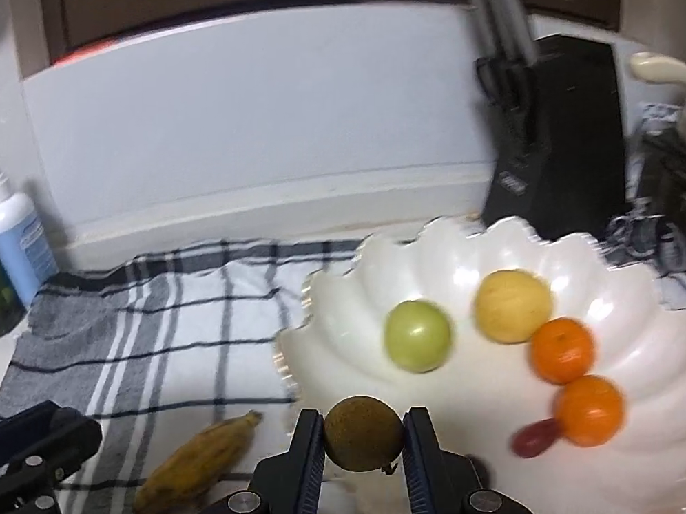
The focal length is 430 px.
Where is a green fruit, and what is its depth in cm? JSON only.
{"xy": [419, 329], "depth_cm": 27.4}
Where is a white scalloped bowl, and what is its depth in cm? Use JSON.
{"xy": [667, 453], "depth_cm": 20.1}
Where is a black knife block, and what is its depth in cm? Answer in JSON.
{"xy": [560, 179], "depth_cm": 37.2}
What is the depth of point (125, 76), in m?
0.332
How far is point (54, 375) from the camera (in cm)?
30.7
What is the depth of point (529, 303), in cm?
28.3
